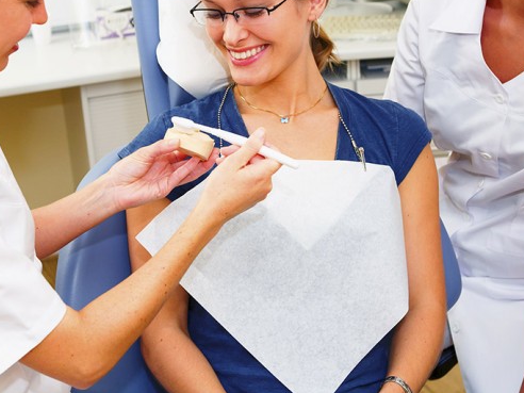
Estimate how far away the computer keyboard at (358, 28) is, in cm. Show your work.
Edge pixels: (322, 26), (400, 22)
Actual size ≈ 24.8 cm
Size in the image = √((400 − 322)² + (26 − 22)²) = 78 px
Focal length ≈ 830 px
Distance = focal length × actual size ÷ size in the image = 830 × 24.8 ÷ 78 = 263.9 cm
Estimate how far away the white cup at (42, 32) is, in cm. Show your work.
Edge pixels: (41, 24), (41, 45)
Actual size ≈ 6.7 cm
Size in the image = 45 − 24 = 21 px
Distance = focal length × actual size ÷ size in the image = 830 × 6.7 ÷ 21 = 264.8 cm
